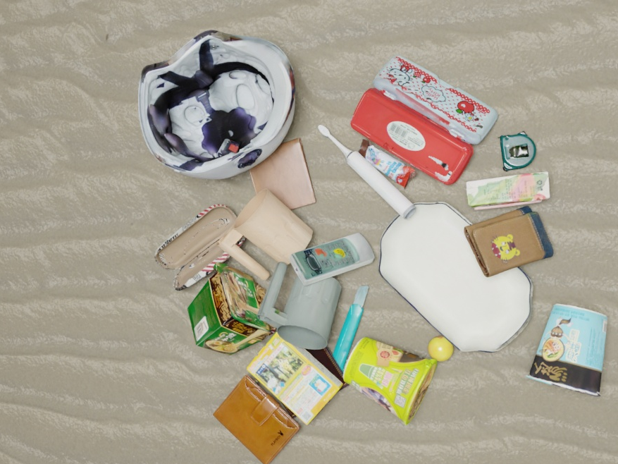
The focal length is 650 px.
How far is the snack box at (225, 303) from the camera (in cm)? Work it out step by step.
Opposite edges: (229, 265), (229, 354)
Physical size across the view ≈ 14.6 cm
Apparent size = 354 - 265 = 89 px
Distance = focal length · physical size / apparent size = 650 · 14.6 / 89 = 106.6 cm
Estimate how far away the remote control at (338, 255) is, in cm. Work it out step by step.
Opposite edges: (294, 270), (370, 246)
Physical size across the view ≈ 12.8 cm
Apparent size = √((370 - 294)² + (270 - 246)²) = 80 px
Distance = focal length · physical size / apparent size = 650 · 12.8 / 80 = 104.0 cm
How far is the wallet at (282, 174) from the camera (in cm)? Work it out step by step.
Opposite edges: (282, 143), (300, 207)
Physical size across the view ≈ 11.3 cm
Apparent size = √((300 - 282)² + (207 - 143)²) = 66 px
Distance = focal length · physical size / apparent size = 650 · 11.3 / 66 = 111.3 cm
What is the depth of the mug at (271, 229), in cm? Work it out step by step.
Opposite edges: (291, 210), (241, 265)
Physical size across the view ≈ 12.1 cm
Apparent size = √((291 - 241)² + (265 - 210)²) = 74 px
Distance = focal length · physical size / apparent size = 650 · 12.1 / 74 = 106.3 cm
